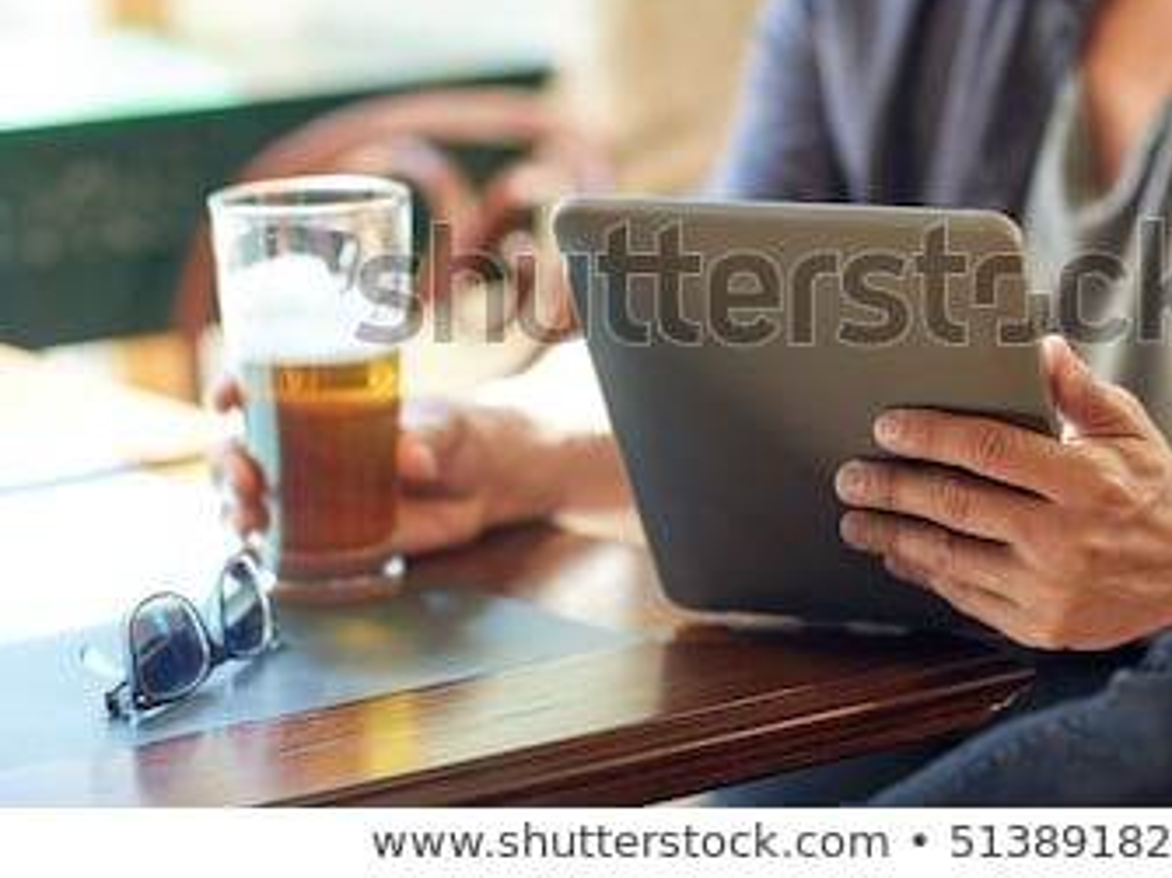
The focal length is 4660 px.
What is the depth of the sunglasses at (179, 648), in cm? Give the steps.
Edges: (93, 673), (268, 581)
Real size ≈ 7.2 cm
Size in pixels = √((268 - 93)² + (673 - 581)²) = 198 px
Depth = focal length × real size / size in pixels = 4660 × 7.2 / 198 = 169.5 cm
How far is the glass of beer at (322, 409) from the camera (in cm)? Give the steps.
Edges: (309, 176), (309, 596)
Real size ≈ 16.7 cm
Size in pixels = 596 - 176 = 420 px
Depth = focal length × real size / size in pixels = 4660 × 16.7 / 420 = 185.3 cm
